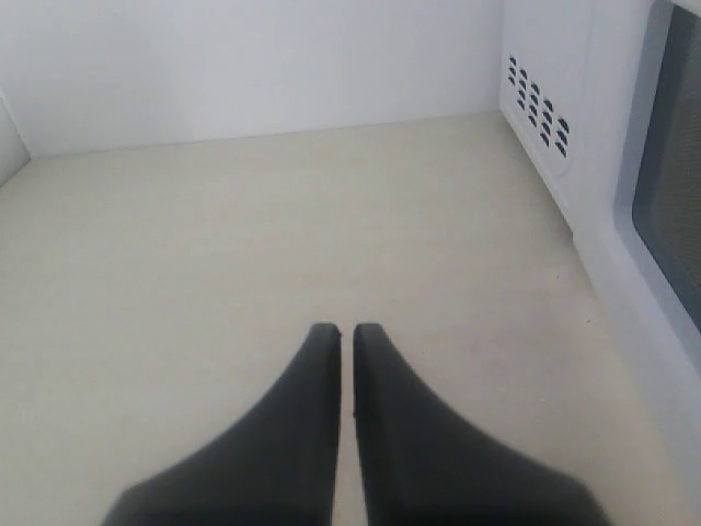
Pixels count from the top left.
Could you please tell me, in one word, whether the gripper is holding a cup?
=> No
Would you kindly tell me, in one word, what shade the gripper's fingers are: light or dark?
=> Dark
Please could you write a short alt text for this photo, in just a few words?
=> Dark gripper above an empty beige surface
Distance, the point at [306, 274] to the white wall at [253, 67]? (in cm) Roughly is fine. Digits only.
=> 30
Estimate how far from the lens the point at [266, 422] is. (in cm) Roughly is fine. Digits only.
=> 7
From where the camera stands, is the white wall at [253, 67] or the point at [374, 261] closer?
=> point at [374, 261]
